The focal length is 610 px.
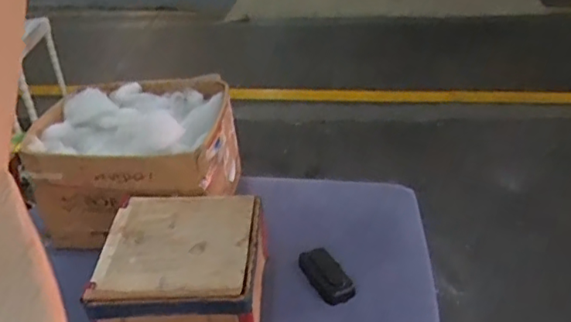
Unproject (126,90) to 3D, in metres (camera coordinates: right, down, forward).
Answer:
(-0.300, -0.132, 1.142)

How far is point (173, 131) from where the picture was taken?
3.229 ft

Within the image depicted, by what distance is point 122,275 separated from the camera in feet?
2.659

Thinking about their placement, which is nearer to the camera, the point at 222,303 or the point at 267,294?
the point at 222,303

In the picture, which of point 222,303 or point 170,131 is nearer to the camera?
point 222,303

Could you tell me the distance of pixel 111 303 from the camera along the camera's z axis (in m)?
0.772

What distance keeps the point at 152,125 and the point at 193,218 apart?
6.96 inches

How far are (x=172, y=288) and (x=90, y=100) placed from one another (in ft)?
1.695

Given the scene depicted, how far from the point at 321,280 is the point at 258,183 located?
0.996 feet

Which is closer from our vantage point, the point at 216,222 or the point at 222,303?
the point at 222,303

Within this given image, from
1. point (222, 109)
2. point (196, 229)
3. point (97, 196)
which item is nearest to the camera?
point (196, 229)

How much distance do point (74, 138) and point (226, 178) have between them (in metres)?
0.273

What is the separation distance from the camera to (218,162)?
1026 mm

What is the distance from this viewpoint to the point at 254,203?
93.0cm

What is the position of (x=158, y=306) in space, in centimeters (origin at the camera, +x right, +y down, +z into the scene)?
(-16.3, 18.7, 77.6)

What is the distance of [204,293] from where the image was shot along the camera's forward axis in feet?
2.515

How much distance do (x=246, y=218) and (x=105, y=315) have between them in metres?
0.240

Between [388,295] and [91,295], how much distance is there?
0.435 m

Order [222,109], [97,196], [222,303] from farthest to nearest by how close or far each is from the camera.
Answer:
1. [222,109]
2. [97,196]
3. [222,303]

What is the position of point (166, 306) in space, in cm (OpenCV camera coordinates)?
(-15.3, 18.7, 77.9)

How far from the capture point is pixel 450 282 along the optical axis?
6.766ft

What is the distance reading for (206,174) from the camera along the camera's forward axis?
952mm

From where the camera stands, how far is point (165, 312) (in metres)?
0.782
